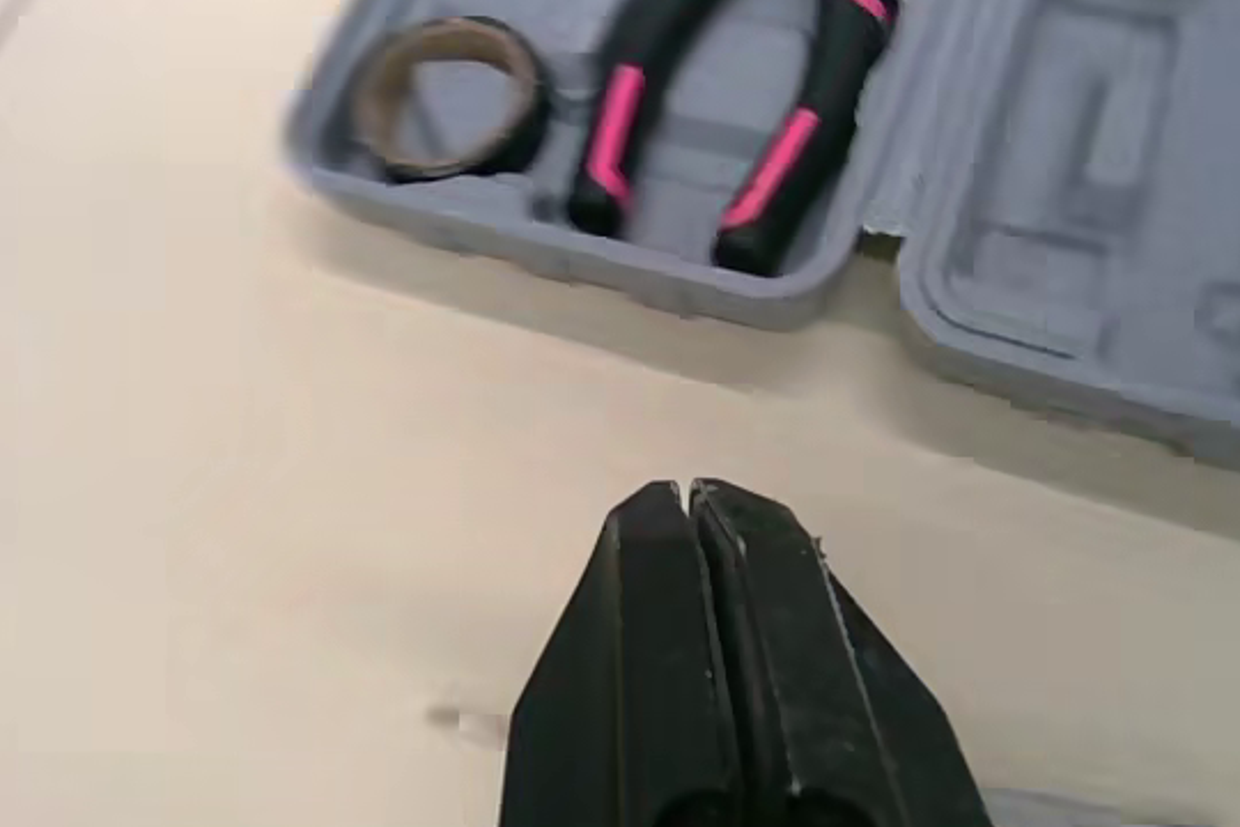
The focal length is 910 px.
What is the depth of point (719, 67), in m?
0.188
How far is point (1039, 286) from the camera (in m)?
0.162
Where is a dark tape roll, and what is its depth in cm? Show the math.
Location: (446, 40)
Endpoints: (353, 109), (549, 87)
Size in the image = √((549 - 353)² + (109 - 87)²) = 197 px
True size ≈ 4.2 cm
Depth = focal length × true size / size in the image = 910 × 4.2 / 197 = 19.4 cm
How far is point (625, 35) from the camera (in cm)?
18.2
